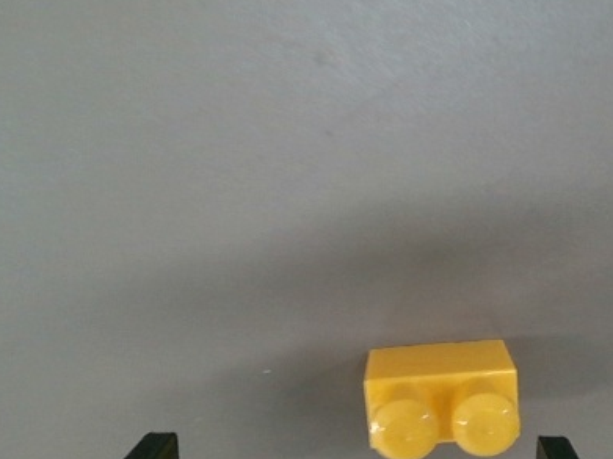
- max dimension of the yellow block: 62 mm
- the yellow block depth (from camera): 250 mm
